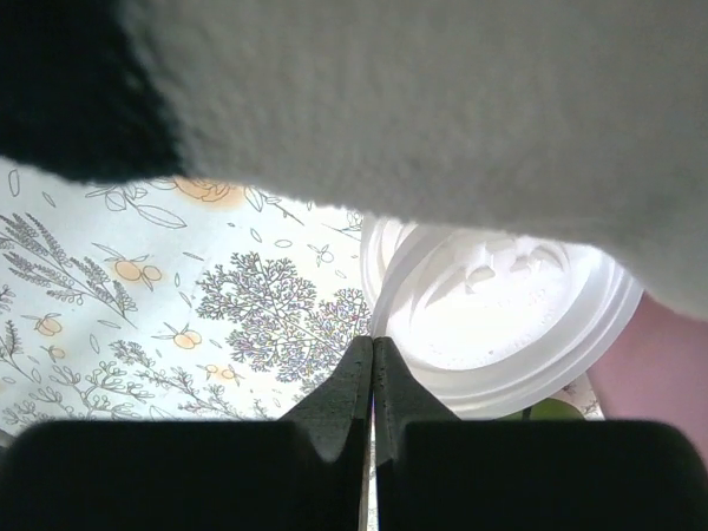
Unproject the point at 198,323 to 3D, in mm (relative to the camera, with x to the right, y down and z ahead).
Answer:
(-77, 29, 257)

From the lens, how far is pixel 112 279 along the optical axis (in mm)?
242

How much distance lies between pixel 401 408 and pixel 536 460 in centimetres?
5.8

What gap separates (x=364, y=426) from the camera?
81 millimetres

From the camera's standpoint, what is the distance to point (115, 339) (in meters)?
0.266

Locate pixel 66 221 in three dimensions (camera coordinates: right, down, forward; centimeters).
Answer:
(-12.3, -1.9, 22.5)

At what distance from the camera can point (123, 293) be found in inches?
9.74

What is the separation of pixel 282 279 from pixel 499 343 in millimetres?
107

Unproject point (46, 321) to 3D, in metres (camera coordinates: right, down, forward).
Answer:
(-0.153, 0.028, 0.260)

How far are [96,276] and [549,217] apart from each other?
0.735 feet

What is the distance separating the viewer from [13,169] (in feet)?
0.694

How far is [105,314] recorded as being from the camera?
0.256m

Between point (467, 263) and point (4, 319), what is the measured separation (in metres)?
0.236

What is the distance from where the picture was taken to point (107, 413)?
0.304 metres

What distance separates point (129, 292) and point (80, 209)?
0.045 meters

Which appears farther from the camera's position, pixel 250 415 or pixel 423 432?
pixel 250 415

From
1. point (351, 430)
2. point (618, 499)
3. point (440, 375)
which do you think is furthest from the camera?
point (440, 375)

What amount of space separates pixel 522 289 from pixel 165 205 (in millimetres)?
148

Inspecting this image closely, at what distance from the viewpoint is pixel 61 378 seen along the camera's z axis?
286 mm

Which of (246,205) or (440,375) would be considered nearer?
(440,375)

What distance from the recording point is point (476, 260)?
0.511 ft

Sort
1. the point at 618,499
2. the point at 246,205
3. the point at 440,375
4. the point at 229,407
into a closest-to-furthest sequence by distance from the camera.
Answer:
1. the point at 618,499
2. the point at 440,375
3. the point at 246,205
4. the point at 229,407

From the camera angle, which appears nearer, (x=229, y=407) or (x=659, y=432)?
(x=659, y=432)
